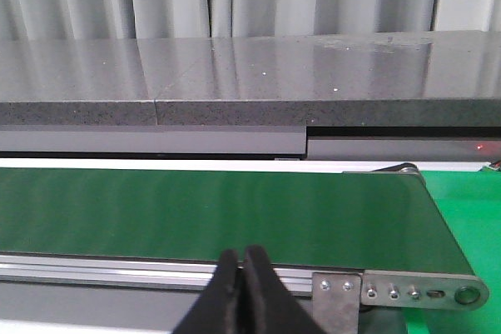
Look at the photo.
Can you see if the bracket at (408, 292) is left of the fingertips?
no
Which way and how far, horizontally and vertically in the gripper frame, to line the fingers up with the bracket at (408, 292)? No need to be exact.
right 4 in / down 4 in
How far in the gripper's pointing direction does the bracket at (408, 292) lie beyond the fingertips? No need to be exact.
about 5 in
